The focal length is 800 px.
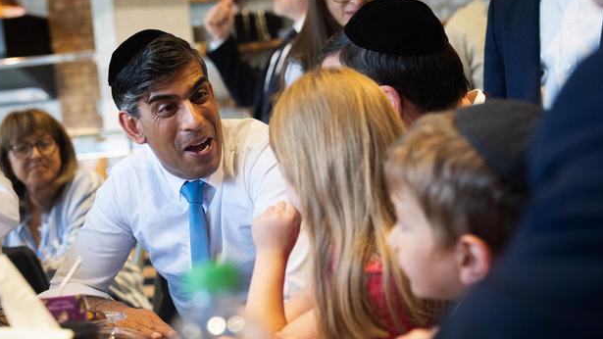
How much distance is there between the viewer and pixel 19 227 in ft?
10.7

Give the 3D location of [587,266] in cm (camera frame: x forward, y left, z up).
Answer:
(58, -21, -7)

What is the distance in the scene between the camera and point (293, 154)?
126cm

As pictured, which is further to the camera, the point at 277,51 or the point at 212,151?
the point at 277,51

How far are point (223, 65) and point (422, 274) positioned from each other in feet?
9.21

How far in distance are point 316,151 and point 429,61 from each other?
56 cm

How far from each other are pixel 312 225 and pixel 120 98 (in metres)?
0.93

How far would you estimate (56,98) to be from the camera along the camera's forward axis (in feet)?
25.1

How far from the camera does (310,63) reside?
2556 millimetres

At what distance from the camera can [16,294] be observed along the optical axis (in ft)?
3.41

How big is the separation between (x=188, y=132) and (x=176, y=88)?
11 centimetres

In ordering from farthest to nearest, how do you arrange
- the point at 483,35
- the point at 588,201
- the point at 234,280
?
the point at 483,35
the point at 234,280
the point at 588,201

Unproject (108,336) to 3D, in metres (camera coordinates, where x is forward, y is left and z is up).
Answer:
(1.41, 0.34, -0.30)

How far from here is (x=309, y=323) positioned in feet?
4.20

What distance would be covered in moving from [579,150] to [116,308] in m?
1.43

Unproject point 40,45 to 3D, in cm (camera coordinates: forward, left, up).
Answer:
(754, 247, 117)

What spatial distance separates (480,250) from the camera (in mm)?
823

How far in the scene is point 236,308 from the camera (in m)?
1.02

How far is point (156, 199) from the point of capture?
2107 mm

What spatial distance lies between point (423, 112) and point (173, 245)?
0.79 meters

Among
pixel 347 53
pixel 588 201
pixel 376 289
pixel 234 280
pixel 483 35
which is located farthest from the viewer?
pixel 483 35

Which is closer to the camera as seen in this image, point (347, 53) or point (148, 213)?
point (347, 53)

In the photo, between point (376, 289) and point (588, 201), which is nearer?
point (588, 201)
